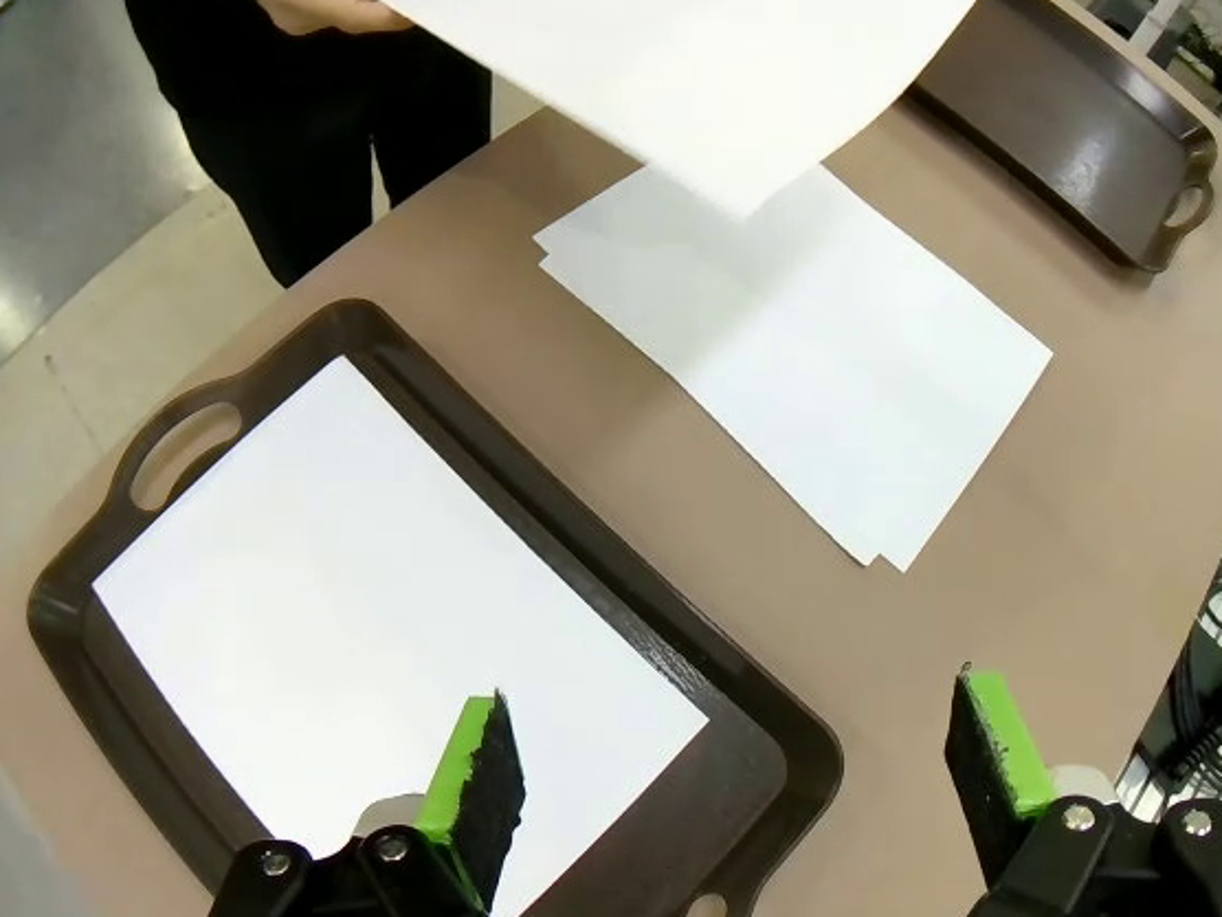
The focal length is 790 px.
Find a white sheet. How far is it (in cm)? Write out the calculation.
Position in the image: (847, 357)
Edge pixels: (625, 181), (973, 471)
Size in pixels = √((973 − 625)² + (471 − 181)²) = 453 px
Physical size ≈ 30.6 cm
Depth = focal length × physical size / size in pixels = 790 × 30.6 / 453 = 53.4 cm
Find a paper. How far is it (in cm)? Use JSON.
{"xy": [319, 605], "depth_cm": 39.1}
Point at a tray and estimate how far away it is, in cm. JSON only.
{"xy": [724, 814], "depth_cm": 39.2}
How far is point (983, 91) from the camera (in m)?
0.62
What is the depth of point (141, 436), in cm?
38.8
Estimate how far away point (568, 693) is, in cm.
40.0
